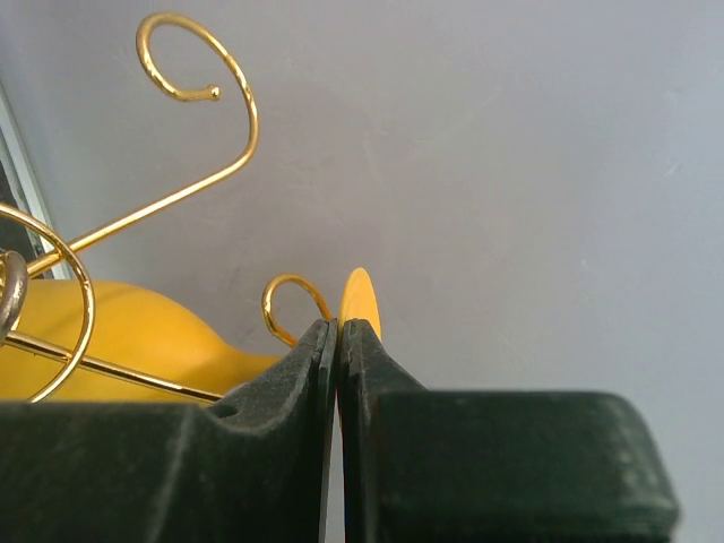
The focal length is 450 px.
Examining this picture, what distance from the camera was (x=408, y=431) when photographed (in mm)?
32

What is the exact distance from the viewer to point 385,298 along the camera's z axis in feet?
0.946

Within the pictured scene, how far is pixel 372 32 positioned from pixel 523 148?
10.9 centimetres

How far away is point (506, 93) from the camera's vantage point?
226mm

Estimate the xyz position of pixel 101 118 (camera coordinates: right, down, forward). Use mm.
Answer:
(-225, -135, 378)

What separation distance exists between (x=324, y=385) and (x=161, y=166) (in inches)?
12.96

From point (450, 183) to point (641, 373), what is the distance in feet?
0.467

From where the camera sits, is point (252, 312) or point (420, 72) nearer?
point (420, 72)

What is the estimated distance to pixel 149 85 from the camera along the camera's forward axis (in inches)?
13.52

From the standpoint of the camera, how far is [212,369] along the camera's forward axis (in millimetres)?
183

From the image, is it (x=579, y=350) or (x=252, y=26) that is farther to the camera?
(x=252, y=26)

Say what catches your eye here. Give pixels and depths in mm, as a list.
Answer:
- curled hooks (192, 68): 319 mm

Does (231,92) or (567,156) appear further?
(231,92)

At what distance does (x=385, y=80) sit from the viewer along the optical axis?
0.254 metres

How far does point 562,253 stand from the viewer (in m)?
0.233

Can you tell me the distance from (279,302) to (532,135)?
20.4 centimetres

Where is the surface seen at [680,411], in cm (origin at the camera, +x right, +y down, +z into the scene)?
(16.3, 7.0, 22.6)

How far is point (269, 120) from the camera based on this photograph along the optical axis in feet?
0.978
